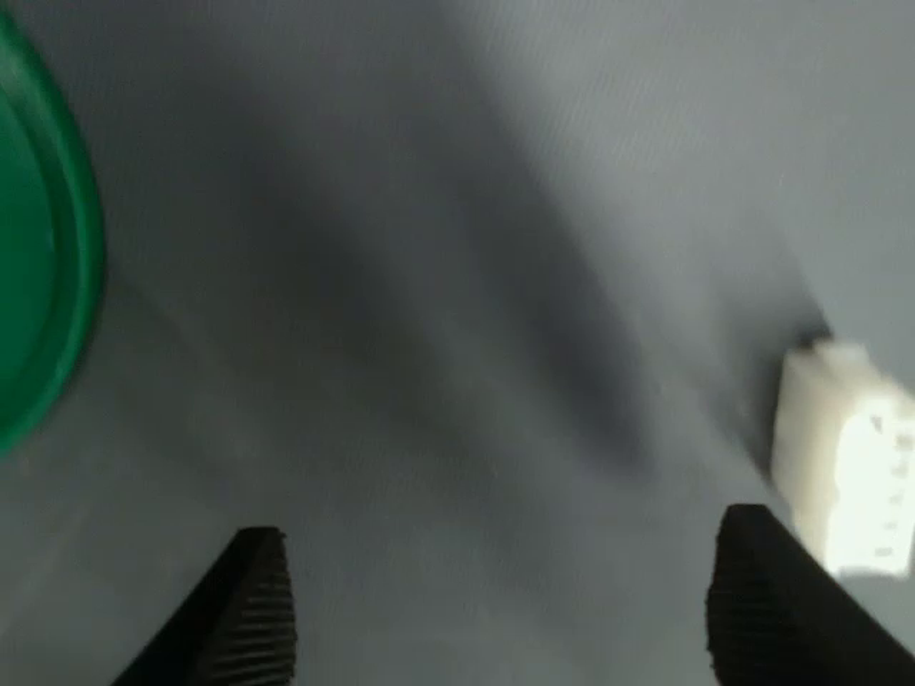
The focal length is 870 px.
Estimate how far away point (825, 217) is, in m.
0.129
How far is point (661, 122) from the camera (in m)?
0.123
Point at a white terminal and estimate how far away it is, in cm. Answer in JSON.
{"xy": [844, 470], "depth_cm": 11.9}
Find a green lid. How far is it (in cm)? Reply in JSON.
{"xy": [52, 250], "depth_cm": 12.3}
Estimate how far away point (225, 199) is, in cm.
12.5
